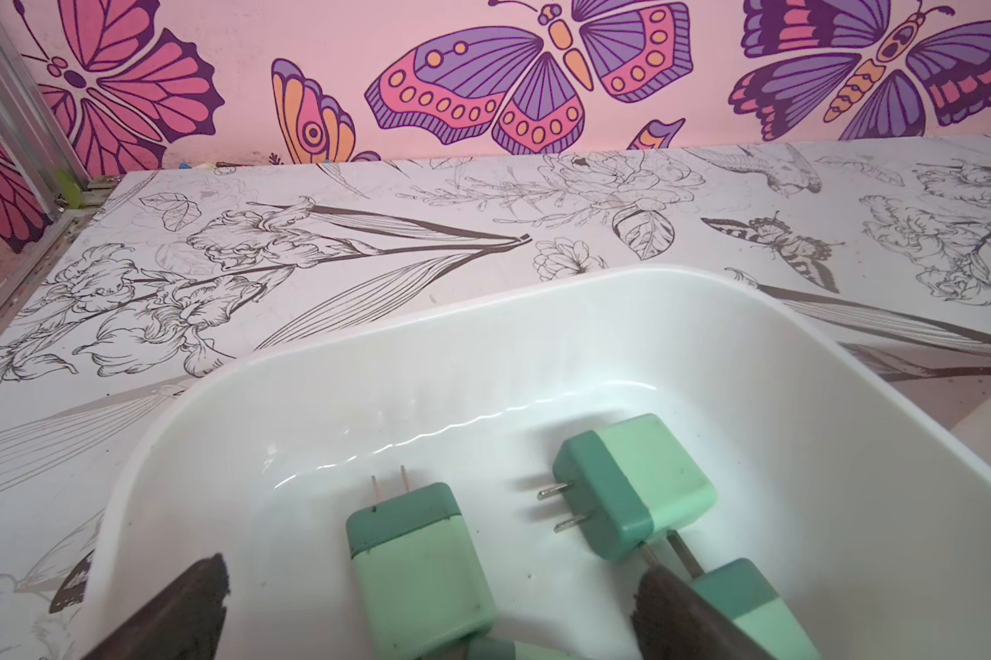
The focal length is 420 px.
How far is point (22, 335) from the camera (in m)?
0.252
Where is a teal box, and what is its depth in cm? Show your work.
Pixel: (421, 577)
Edges: (361, 597), (476, 555)
Apparent size = √((476 − 361)² + (597 − 555)²) = 122 px
Real size ≈ 4.0 cm
Distance from the camera = focal length × real size / apparent size = 420 × 4.0 / 122 = 13.8 cm
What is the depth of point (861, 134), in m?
0.459
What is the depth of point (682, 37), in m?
0.385
